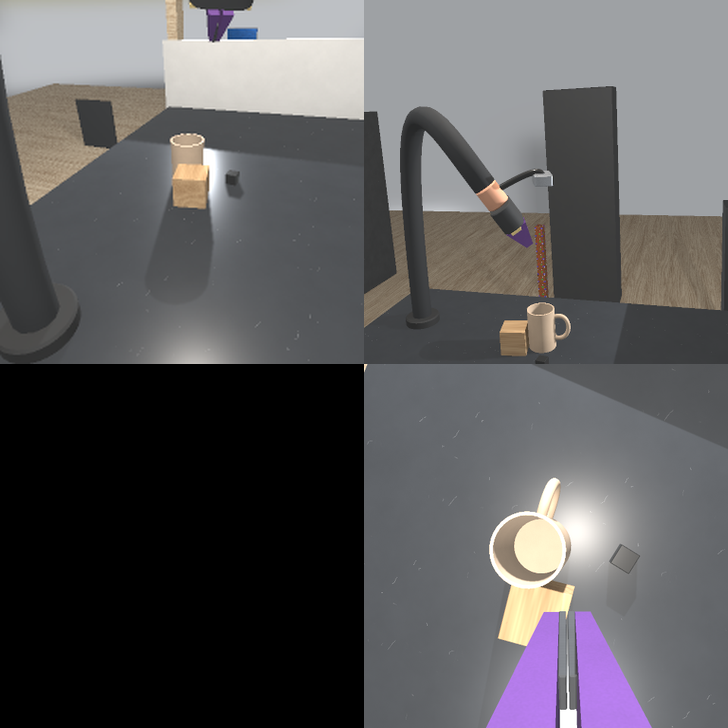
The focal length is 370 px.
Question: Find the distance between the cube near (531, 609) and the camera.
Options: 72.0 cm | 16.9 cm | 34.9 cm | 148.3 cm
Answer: 34.9 cm

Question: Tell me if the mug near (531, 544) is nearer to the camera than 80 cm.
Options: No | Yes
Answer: Yes

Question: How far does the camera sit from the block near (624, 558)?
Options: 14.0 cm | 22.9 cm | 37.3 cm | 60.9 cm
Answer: 37.3 cm

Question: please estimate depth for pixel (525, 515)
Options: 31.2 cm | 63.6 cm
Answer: 31.2 cm

